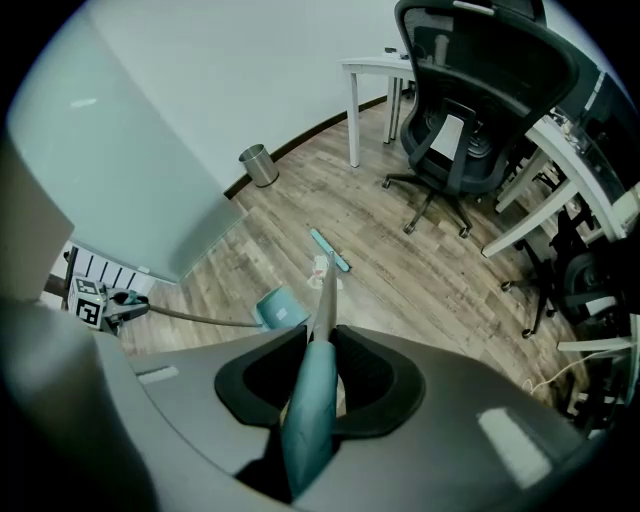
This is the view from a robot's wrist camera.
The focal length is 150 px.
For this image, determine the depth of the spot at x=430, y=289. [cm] The spot at x=430, y=289 sits about 69.0 centimeters away.
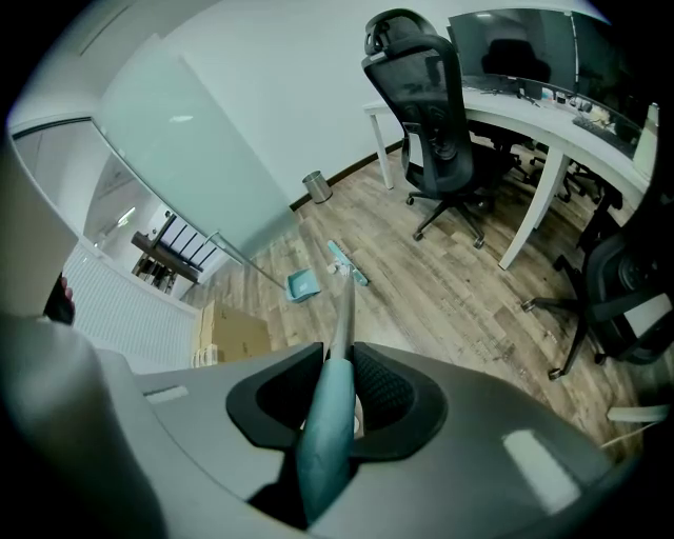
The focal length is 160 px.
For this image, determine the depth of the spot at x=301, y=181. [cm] The spot at x=301, y=181 sits about 168.0 centimeters away.
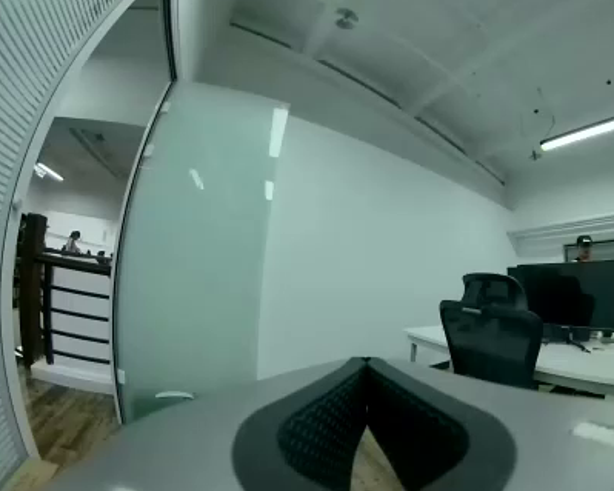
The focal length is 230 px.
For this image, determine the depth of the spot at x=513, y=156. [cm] The spot at x=513, y=156 sits about 286.2 centimeters away.
